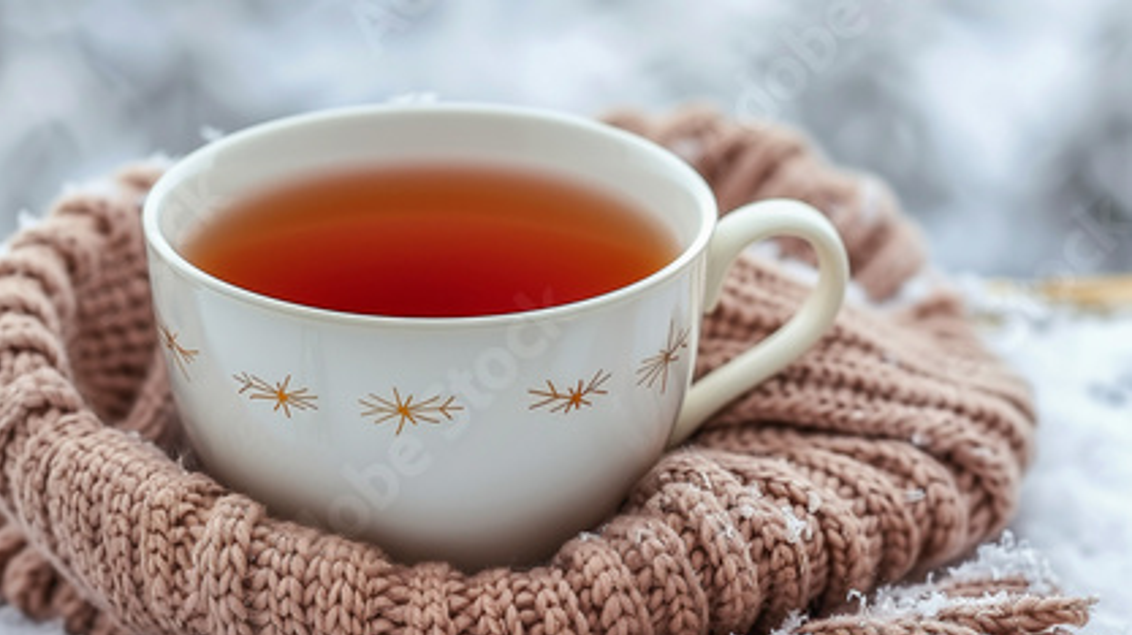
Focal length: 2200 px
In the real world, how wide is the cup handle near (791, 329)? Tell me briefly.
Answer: About 2.5 cm.
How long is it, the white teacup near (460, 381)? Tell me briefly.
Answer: Looks like 11.2 cm.
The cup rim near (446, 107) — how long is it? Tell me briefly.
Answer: 10.3 cm, roughly.
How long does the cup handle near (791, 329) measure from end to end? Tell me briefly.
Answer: I'd put the cup handle near (791, 329) at 5.1 cm.
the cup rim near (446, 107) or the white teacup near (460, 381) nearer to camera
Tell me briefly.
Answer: The white teacup is the nearer one.
